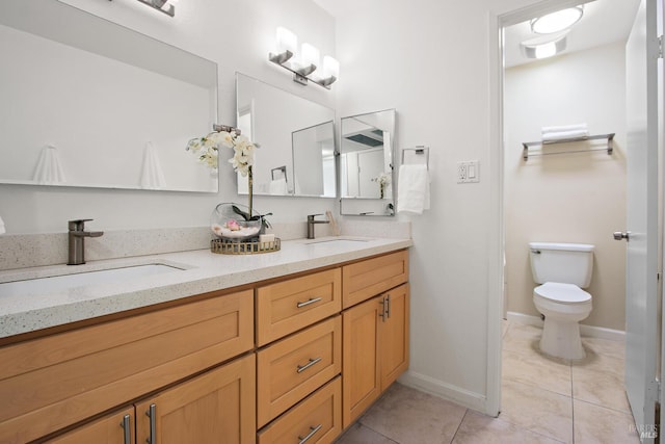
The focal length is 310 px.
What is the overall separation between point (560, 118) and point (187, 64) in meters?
2.91

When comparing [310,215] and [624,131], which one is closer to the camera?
[310,215]

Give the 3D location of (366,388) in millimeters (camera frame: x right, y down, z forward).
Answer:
(160, 790, 1485)

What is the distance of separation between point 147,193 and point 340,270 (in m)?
0.86

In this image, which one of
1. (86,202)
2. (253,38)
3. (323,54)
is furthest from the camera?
(323,54)

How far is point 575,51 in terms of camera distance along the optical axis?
2613 mm

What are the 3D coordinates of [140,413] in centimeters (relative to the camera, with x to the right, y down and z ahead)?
(-44, 44, 71)

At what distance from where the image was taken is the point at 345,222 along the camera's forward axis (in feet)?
7.23

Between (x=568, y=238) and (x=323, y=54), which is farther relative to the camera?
(x=568, y=238)

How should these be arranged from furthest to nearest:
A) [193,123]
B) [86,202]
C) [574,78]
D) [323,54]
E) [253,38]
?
1. [574,78]
2. [323,54]
3. [253,38]
4. [193,123]
5. [86,202]

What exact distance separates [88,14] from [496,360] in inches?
91.8

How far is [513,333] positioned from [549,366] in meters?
0.58

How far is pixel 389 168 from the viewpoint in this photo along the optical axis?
1.99 meters

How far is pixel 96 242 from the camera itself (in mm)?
1137

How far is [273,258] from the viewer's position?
1.17 m

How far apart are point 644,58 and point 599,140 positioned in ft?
4.47

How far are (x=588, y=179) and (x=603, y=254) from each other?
618 mm

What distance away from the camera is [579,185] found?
2596 millimetres

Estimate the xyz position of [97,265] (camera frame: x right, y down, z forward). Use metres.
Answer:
(-0.80, 0.15, 1.06)

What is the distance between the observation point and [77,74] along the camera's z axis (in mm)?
1112

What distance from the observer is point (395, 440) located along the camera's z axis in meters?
1.45

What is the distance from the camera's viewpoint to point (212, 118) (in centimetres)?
150

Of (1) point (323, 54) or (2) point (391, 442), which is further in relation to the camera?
(1) point (323, 54)
